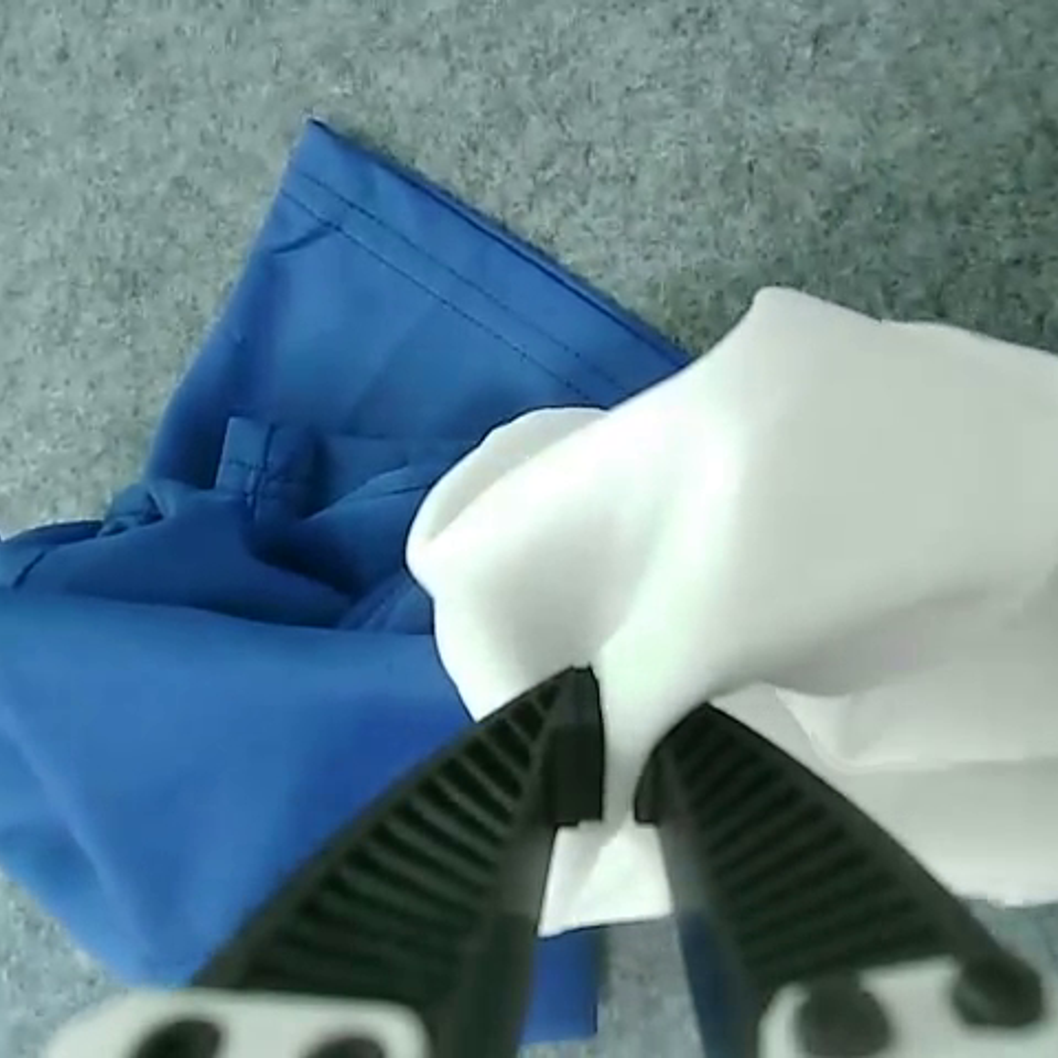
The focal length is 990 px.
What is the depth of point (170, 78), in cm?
24.7
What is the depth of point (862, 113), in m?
0.202
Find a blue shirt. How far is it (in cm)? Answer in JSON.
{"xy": [208, 660], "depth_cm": 15.5}
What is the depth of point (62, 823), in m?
0.158
